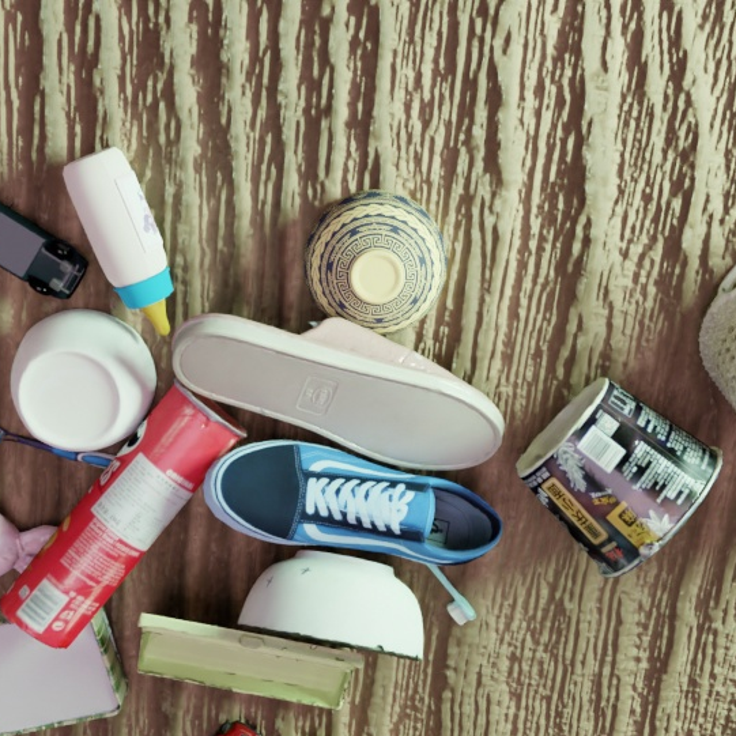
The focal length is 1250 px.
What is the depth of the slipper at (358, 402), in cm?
97.7
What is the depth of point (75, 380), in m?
0.957
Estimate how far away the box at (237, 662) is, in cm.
106.2
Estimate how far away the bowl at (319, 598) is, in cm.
102.6
